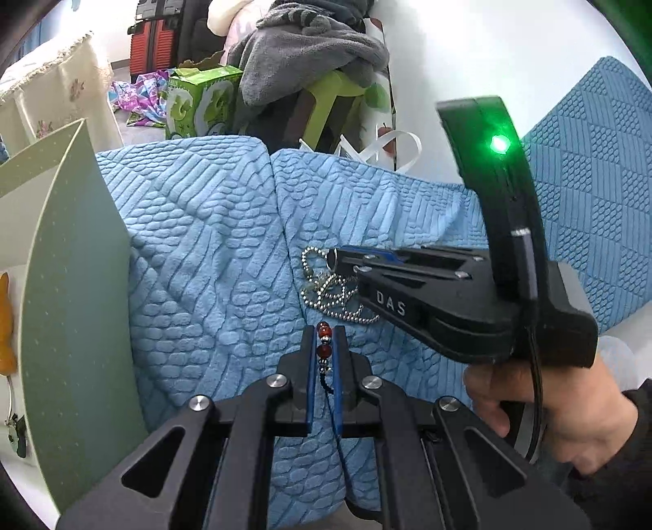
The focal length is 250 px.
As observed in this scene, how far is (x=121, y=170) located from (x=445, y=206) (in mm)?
429

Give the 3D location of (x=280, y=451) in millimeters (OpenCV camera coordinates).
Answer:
(-26, 113, 125)

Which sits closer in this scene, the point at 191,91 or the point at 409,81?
the point at 191,91

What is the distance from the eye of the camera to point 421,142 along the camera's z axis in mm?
572

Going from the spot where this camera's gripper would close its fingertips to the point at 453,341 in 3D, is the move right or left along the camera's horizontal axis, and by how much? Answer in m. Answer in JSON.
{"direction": "right", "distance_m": 0.047}

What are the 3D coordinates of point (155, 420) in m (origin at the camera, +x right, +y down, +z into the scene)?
(-0.102, 0.092, 0.105)

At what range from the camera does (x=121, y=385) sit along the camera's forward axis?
8.9 centimetres

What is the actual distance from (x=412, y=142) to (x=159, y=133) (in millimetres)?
922

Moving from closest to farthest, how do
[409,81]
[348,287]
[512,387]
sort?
[512,387] → [348,287] → [409,81]

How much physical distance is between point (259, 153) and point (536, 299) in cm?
26.1

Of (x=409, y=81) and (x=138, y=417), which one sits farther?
(x=409, y=81)

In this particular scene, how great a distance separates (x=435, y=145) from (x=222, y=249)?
0.59 m

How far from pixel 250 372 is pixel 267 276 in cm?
7.0

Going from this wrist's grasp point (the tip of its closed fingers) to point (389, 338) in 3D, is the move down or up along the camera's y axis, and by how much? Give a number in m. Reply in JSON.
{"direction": "down", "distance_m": 0.022}

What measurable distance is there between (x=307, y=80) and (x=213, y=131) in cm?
33.1

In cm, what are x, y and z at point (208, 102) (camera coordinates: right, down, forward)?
(-28.7, -41.5, 47.6)

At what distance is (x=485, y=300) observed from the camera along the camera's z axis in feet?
0.27

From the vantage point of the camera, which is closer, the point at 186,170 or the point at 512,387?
the point at 512,387

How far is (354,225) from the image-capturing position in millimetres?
238

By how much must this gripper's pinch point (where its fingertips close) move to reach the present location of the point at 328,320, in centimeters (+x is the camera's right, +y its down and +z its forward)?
(0.4, 0.2, 4.9)

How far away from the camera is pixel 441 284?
10.3 centimetres

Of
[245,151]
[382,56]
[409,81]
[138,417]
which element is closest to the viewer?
[138,417]

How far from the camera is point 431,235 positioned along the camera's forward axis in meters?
0.28

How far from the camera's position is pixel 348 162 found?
0.29 meters

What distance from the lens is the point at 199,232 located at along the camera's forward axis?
176mm

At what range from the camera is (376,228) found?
9.77 inches

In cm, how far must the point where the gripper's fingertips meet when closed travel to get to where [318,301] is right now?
5.4
